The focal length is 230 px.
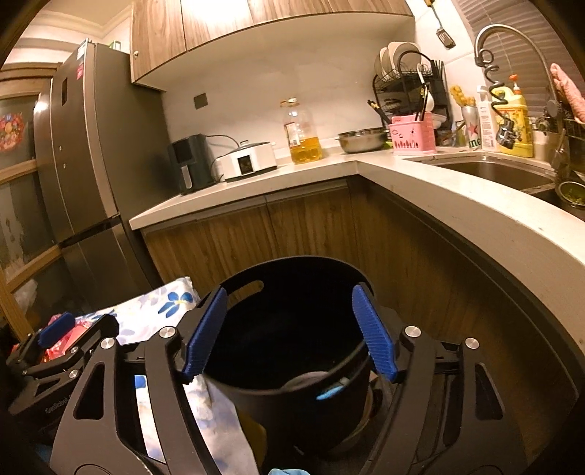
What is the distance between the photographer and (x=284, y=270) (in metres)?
0.34

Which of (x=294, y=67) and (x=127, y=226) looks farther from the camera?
(x=294, y=67)

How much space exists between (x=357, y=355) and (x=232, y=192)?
2.261 feet

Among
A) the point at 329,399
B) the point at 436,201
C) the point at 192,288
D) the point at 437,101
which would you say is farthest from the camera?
the point at 437,101

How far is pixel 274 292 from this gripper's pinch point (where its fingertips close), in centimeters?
23.1

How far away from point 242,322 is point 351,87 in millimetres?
1295

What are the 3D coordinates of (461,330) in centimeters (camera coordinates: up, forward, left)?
(-14.4, 23.1, -25.2)

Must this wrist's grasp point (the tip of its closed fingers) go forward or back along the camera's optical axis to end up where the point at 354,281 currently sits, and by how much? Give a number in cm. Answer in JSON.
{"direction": "forward", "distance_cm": 14.1}

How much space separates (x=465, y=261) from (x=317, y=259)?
21.3 cm

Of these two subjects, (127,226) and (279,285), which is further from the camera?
(127,226)

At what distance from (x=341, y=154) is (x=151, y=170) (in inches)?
40.50

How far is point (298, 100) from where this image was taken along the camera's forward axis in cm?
110.6

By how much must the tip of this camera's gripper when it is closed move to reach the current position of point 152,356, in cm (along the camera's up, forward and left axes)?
(-0.8, -6.9, 5.1)

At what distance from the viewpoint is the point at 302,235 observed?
81.0 centimetres

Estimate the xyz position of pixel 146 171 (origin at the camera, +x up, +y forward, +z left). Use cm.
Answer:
(31.9, 96.4, 74.9)

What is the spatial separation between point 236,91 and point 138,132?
607 mm

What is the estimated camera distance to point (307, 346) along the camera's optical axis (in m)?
0.37

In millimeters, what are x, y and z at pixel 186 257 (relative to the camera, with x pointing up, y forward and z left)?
(-105, 873, 439)

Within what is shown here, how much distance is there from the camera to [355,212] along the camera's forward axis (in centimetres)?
76.4

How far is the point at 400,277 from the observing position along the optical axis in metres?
0.52

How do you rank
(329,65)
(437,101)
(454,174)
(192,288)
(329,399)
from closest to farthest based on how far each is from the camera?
(329,399) < (454,174) < (192,288) < (437,101) < (329,65)

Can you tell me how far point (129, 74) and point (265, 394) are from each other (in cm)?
143.5

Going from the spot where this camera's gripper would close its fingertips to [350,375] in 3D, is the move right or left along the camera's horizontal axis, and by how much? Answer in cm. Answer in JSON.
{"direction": "right", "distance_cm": 5.3}

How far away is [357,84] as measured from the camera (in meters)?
1.04

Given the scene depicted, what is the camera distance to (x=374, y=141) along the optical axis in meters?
0.94

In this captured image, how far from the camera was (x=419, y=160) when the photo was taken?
539 millimetres

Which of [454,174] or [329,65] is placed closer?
[454,174]
